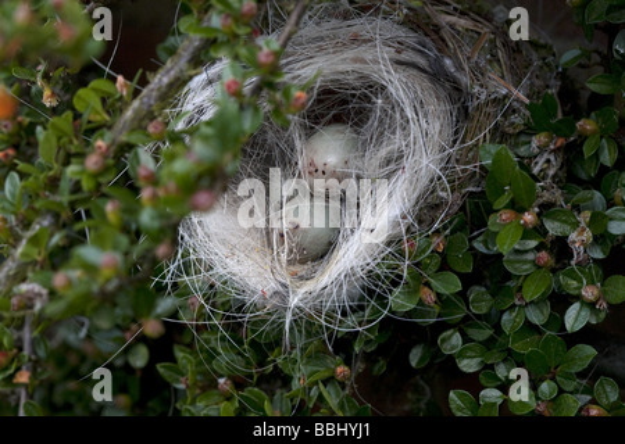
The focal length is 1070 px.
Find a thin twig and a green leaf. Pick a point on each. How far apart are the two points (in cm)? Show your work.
Thin twig: pixel (161, 88), depth ≈ 22.8 cm
Green leaf: pixel (522, 189), depth ≈ 25.3 cm
Difference across the image ≈ 8.5 cm
Depth difference = 25.3 - 22.8 = 2.5 cm
Distance = sqrt(difference across the image^2 + depth difference^2) = sqrt(8.5^2 + 2.5^2) = 8.9 cm
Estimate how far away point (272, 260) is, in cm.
28.0
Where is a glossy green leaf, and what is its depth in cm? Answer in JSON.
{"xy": [577, 358], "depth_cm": 25.8}
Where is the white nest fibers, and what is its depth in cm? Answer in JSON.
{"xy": [385, 151], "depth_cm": 28.6}
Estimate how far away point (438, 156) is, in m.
0.27
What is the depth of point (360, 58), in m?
0.28
